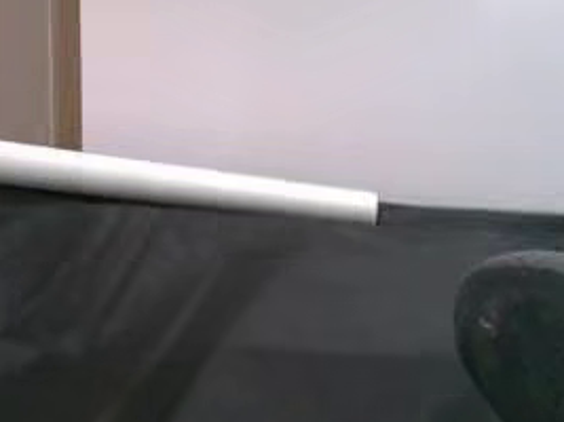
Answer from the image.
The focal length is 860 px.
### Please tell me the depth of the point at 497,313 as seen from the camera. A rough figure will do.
0.10 metres

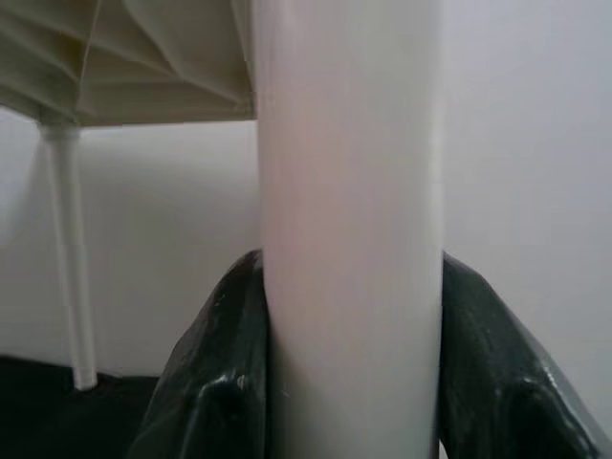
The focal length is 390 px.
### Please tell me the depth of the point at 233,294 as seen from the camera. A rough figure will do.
0.07 metres

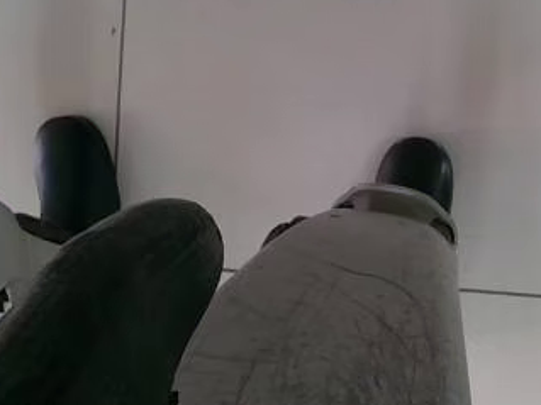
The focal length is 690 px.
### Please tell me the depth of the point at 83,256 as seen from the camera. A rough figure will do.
0.08 metres

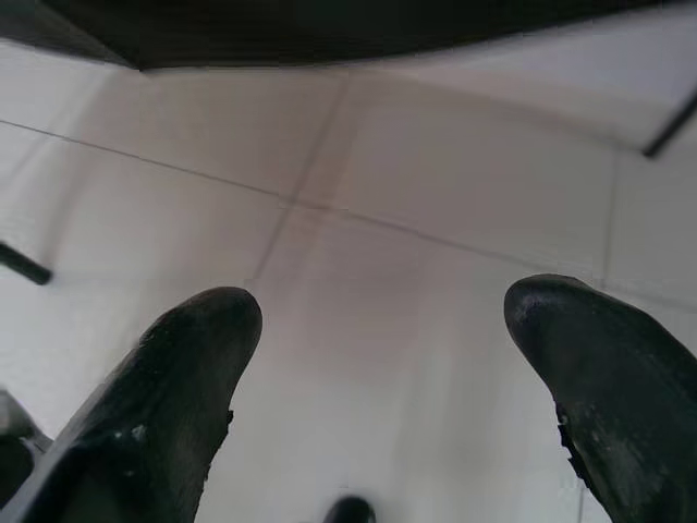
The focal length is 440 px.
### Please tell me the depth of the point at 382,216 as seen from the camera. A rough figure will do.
0.86 metres

